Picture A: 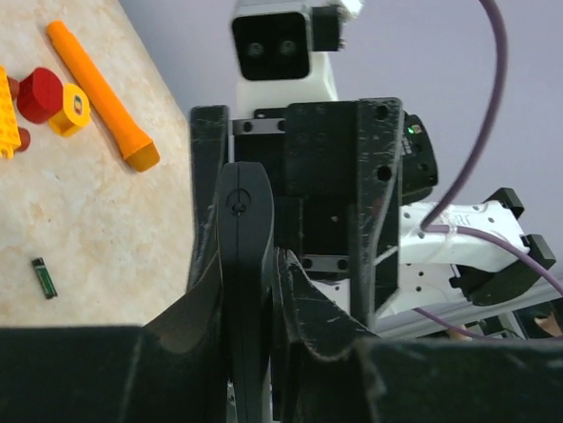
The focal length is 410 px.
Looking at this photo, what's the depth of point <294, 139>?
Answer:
22.7 cm
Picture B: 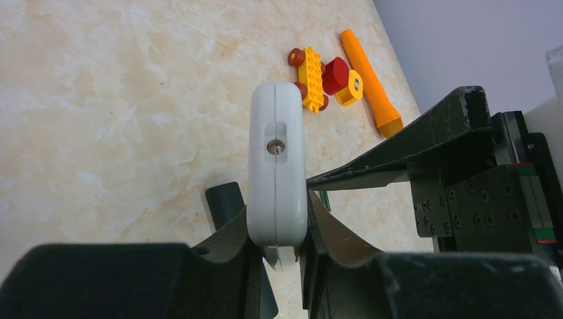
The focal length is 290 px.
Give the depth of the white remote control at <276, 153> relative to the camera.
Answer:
8.6 cm
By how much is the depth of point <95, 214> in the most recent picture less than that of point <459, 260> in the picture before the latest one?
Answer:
19.9 cm
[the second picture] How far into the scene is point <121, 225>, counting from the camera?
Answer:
24.8 cm
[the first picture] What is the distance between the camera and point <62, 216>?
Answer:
45.2 cm
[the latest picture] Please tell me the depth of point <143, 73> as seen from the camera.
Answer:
30.1 cm
